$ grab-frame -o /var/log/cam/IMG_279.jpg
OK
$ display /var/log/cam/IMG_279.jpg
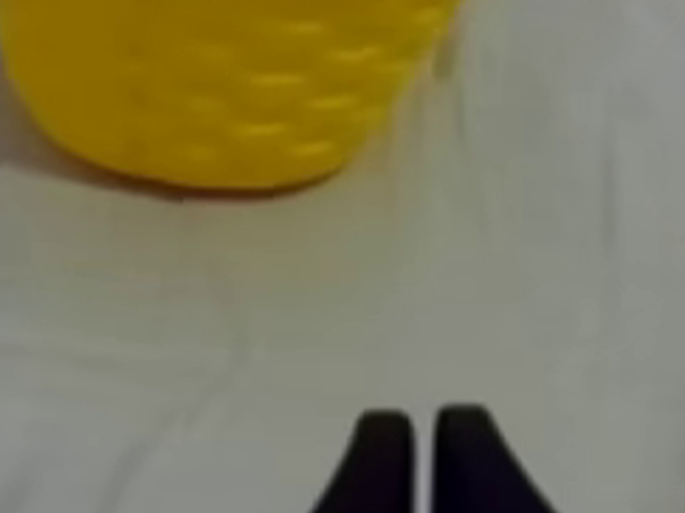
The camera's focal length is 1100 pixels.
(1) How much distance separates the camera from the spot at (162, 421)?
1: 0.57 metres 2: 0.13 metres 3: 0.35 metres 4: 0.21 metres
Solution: 3
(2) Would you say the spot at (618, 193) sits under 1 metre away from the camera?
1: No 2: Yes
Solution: 2
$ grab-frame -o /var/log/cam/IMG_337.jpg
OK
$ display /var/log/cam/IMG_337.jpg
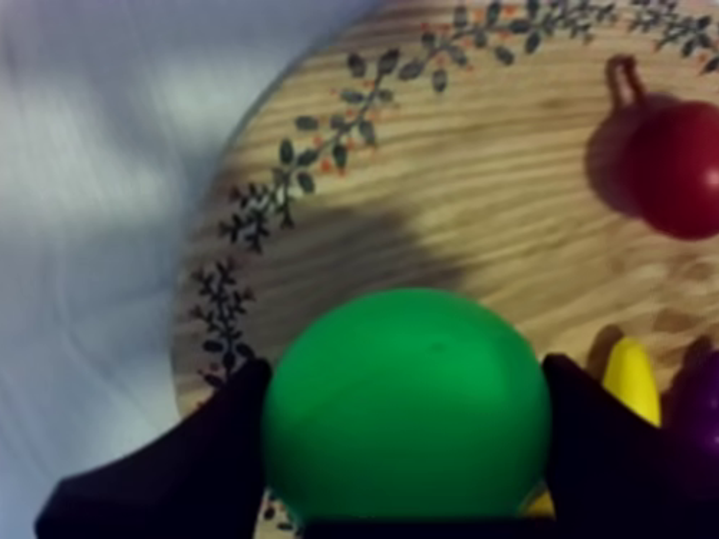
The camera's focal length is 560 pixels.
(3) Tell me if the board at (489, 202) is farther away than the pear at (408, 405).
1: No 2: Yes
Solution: 2
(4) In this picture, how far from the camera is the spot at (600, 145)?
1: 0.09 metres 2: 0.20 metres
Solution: 2
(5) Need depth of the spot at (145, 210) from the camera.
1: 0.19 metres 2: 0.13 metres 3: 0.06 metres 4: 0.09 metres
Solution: 1
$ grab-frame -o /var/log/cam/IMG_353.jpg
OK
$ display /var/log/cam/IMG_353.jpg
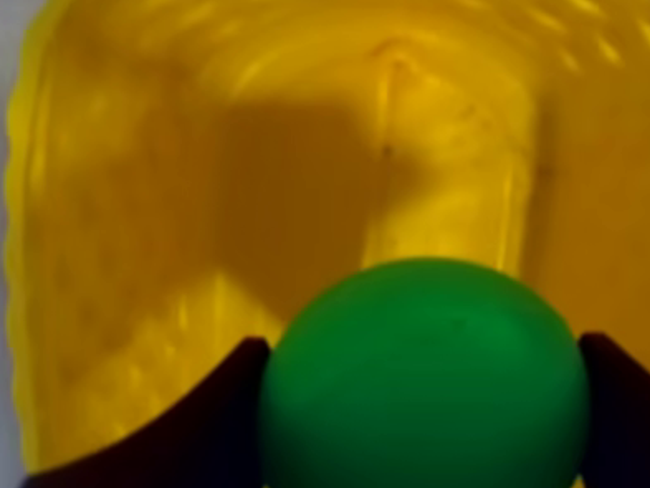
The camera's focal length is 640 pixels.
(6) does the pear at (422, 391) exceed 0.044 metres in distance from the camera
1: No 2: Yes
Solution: 2
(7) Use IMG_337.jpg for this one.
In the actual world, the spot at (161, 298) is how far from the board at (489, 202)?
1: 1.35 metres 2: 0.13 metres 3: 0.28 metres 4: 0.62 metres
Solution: 2
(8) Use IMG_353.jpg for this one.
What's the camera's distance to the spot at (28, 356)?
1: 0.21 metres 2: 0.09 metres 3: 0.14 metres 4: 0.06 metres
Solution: 3
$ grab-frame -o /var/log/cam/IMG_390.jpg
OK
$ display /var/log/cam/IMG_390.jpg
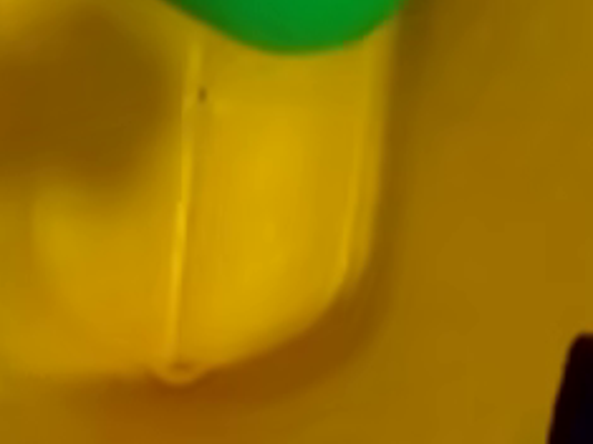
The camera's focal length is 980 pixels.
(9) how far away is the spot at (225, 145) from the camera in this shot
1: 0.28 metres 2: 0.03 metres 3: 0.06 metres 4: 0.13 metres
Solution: 1
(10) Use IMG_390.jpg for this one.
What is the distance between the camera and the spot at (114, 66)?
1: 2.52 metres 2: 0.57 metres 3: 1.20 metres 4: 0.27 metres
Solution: 4
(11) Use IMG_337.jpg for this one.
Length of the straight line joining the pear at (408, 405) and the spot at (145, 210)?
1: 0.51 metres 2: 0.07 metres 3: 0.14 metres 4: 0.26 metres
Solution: 3
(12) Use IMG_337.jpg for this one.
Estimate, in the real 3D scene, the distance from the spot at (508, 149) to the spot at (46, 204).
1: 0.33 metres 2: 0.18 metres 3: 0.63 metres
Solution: 2
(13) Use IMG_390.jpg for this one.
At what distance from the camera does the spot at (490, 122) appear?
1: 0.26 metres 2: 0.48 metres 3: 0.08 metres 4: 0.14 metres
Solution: 1
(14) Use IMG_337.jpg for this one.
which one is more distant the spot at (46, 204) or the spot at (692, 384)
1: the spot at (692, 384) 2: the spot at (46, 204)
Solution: 1
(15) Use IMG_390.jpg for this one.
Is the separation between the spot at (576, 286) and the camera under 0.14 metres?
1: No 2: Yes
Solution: 1
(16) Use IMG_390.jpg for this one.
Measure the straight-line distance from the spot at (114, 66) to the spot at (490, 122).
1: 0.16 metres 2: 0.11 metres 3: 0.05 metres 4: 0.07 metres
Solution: 2
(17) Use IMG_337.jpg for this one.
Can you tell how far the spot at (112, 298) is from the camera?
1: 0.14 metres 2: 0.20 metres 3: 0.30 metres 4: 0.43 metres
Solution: 2
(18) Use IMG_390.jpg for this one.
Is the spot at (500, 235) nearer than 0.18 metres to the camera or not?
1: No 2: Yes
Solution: 1
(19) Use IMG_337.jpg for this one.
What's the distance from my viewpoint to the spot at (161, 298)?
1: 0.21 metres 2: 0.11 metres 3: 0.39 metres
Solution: 1
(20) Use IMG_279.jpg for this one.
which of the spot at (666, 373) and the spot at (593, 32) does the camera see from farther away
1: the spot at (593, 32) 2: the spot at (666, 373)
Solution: 1
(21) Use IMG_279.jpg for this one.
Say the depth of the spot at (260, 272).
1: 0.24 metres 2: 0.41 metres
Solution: 2
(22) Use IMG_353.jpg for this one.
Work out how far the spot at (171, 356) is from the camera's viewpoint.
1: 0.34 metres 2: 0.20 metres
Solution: 2
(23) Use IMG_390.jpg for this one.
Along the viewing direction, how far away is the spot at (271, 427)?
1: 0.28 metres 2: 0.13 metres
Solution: 1
